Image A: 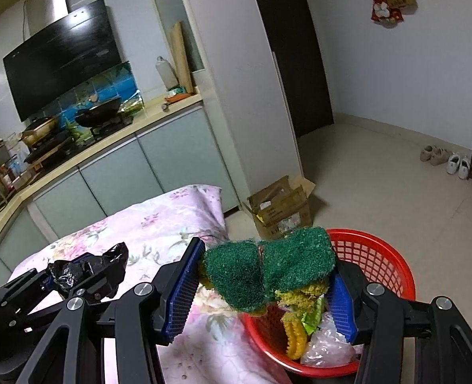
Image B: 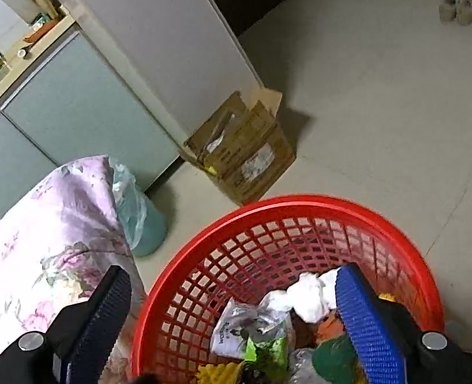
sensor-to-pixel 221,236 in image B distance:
27.1 cm
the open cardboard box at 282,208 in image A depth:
114.4 cm
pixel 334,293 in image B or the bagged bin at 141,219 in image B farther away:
the bagged bin at 141,219 in image B
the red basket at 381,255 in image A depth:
27.7 cm
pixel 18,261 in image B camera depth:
36.1 cm
